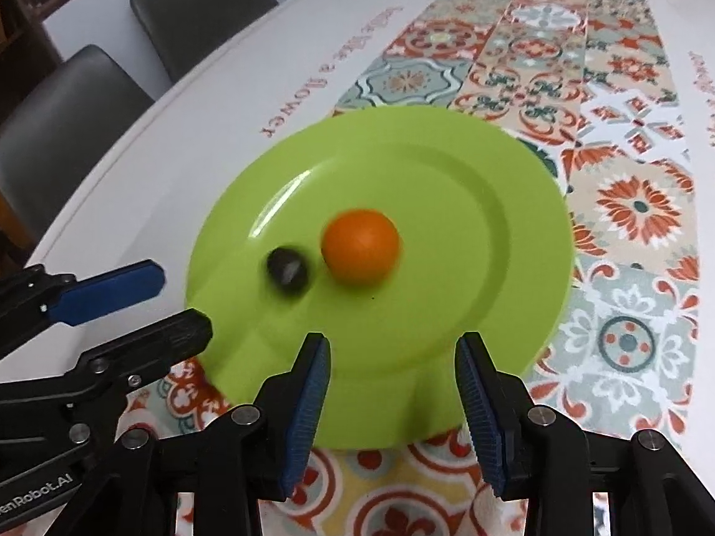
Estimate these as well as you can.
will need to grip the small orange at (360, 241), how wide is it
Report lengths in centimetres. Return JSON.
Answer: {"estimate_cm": 3.9}
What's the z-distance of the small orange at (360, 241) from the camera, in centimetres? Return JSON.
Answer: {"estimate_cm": 18.3}
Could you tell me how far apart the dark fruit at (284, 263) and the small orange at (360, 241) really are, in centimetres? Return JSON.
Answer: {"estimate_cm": 4.3}
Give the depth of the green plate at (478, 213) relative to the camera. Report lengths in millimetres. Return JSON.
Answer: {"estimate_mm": 211}
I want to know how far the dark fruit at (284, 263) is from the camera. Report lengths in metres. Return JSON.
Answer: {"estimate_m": 0.192}
